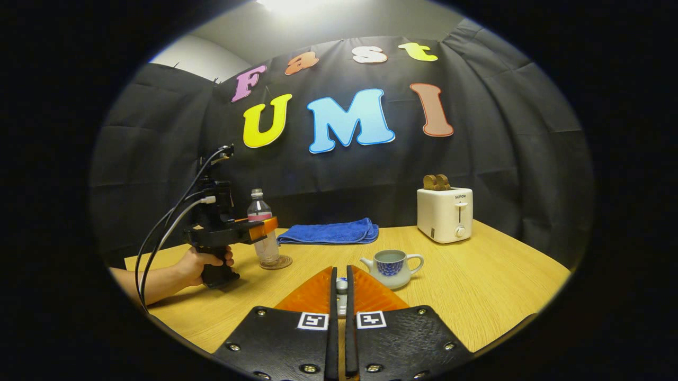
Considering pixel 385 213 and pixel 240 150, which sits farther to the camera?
pixel 240 150

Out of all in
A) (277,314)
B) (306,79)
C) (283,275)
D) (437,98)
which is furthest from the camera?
(306,79)

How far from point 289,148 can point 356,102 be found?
364 mm

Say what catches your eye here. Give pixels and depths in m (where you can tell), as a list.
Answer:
- coaster (281, 263): 0.377 m
- white toaster (444, 215): 0.377 m
- wooden table (476, 286)
- folded blue towel (330, 231): 0.582 m
- small white teapot lid (341, 286)

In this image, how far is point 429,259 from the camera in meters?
0.327

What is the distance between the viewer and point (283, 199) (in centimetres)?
70.6

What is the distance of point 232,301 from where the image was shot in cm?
20.0

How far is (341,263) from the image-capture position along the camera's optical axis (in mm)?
379

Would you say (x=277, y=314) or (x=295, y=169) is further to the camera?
(x=295, y=169)

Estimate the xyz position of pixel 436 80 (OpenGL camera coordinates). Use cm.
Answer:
(47.3, 63.1, -53.3)

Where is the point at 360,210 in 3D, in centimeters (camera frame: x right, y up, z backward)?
(8.4, -7.2, -65.2)

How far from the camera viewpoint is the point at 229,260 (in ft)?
0.807

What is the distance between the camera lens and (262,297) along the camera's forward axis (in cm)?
23.0

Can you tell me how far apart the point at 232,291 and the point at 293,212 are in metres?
0.495

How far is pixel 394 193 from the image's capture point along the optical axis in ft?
2.021

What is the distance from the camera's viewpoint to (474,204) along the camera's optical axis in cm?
54.3

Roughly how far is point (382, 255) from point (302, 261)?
0.221m

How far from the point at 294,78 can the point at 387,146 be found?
678 millimetres
